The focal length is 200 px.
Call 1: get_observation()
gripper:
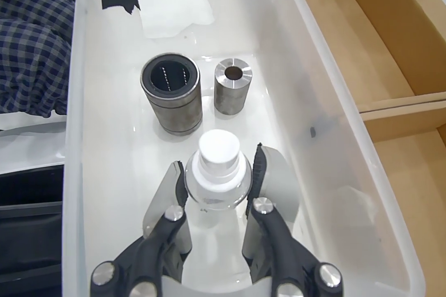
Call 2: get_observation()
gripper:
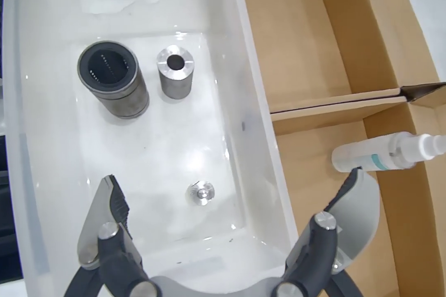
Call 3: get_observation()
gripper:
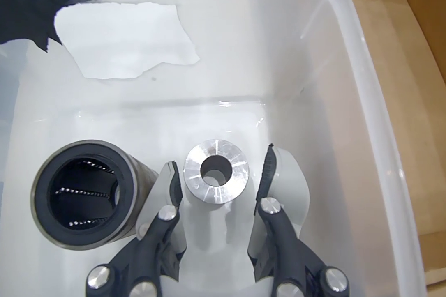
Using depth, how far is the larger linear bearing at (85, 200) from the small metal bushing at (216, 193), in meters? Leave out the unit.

0.076

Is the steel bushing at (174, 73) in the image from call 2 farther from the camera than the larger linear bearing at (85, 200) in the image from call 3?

yes

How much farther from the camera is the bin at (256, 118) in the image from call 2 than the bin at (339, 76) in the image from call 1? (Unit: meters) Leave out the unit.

0.036

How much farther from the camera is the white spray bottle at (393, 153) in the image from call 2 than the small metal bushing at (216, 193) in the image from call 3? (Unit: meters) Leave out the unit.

0.083

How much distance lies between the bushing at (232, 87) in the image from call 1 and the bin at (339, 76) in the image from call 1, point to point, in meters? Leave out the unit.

0.093

